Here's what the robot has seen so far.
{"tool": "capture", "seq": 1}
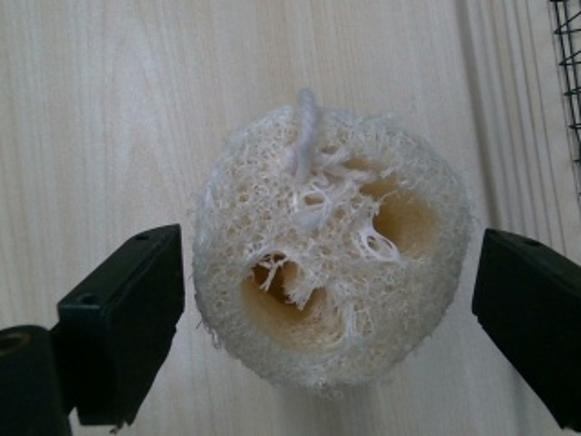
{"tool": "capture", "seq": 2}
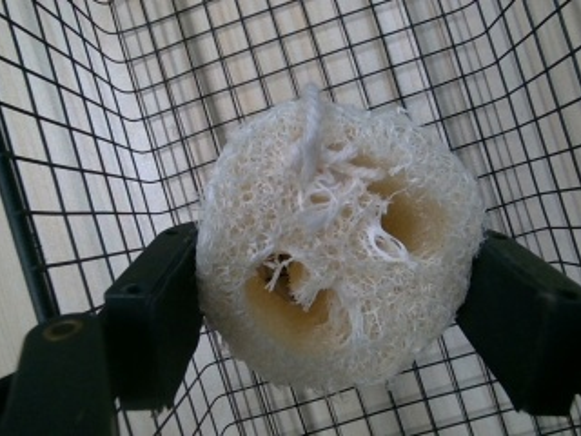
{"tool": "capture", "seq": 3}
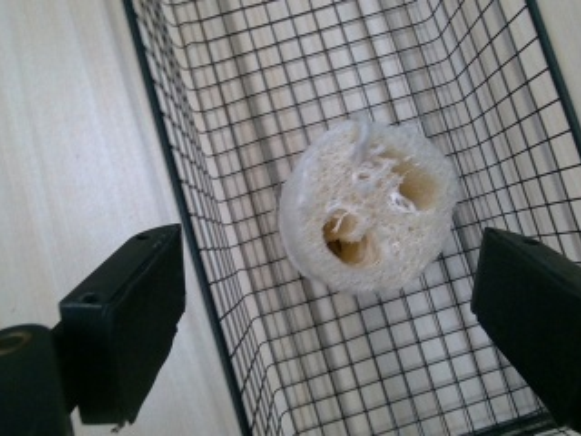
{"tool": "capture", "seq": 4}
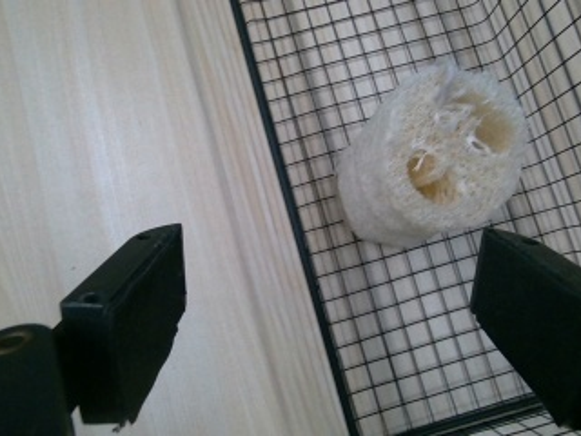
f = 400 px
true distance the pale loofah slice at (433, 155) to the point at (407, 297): 100 millimeters.
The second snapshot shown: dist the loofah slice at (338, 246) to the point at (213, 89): 120 millimeters.
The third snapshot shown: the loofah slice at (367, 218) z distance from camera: 139 millimeters.
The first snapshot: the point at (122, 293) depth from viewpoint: 69 millimeters.
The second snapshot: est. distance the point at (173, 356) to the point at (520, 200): 144 millimeters.
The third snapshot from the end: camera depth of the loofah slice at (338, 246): 69 millimeters.
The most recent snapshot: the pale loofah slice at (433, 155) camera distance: 148 millimeters.
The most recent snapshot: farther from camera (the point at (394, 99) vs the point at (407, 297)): The point at (407, 297).
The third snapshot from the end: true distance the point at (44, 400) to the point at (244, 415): 132 millimeters.
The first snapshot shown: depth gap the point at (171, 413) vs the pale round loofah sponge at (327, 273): 76 millimeters.
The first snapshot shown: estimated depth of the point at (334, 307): 86 millimeters.
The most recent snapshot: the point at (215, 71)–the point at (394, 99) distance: 133 millimeters.
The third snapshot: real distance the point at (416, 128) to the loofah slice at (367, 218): 106 millimeters.
